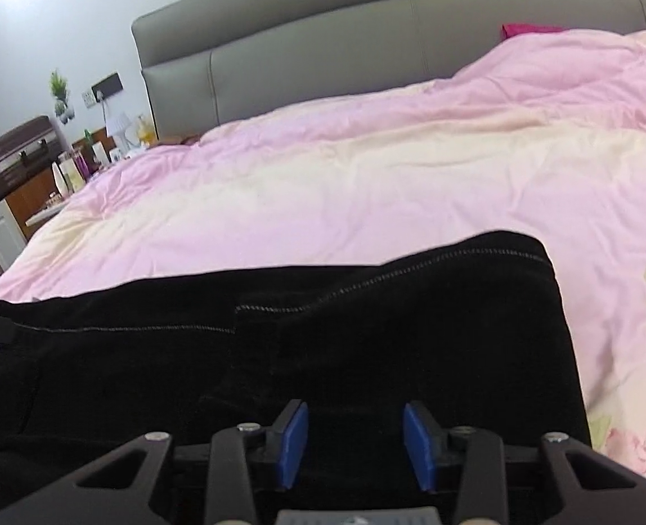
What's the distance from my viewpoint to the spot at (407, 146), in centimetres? The spot at (407, 146) sits about 55.5 centimetres away.
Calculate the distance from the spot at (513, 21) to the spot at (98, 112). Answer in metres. My estimate is 1.658 metres.
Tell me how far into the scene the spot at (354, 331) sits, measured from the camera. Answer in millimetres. Close to 231 millimetres.
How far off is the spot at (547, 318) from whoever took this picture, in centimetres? It's 20.2 centimetres away.
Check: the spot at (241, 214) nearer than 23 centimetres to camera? no
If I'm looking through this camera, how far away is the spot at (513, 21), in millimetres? The spot at (513, 21) sits about 850 millimetres away.
